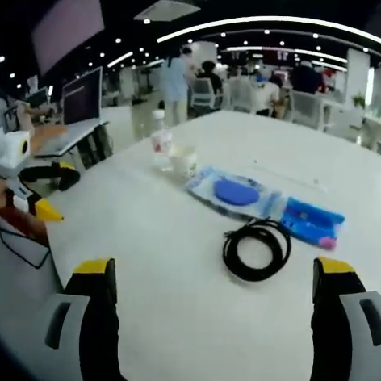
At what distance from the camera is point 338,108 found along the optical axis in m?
1.664

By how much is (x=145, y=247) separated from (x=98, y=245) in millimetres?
112

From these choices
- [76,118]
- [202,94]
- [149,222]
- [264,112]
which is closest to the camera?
[149,222]

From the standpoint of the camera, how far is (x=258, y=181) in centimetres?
41.5

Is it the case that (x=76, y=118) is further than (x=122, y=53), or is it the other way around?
(x=122, y=53)

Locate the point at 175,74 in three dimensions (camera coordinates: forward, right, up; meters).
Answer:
(2.140, -0.280, 1.720)

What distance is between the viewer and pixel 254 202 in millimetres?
348

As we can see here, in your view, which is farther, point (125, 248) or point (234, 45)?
point (234, 45)

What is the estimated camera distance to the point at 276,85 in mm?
1947

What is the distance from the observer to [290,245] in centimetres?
23.6

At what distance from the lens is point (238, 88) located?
224.6cm

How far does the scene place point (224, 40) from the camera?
3.385m

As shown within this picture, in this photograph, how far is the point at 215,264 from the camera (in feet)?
0.848

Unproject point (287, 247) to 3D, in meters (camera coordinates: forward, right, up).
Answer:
(0.238, 0.157, -0.096)

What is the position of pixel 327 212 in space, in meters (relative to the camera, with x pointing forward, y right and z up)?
(0.247, 0.256, -0.045)

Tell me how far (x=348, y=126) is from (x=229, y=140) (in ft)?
9.072

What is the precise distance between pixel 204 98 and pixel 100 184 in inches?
100.65

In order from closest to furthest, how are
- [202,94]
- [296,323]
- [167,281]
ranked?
[296,323] < [167,281] < [202,94]

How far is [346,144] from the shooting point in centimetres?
56.7

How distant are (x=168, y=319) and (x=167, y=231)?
167 millimetres

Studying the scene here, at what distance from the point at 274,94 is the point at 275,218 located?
2500mm

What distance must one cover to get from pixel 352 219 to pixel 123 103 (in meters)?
5.616

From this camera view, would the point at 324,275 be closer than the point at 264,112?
Yes
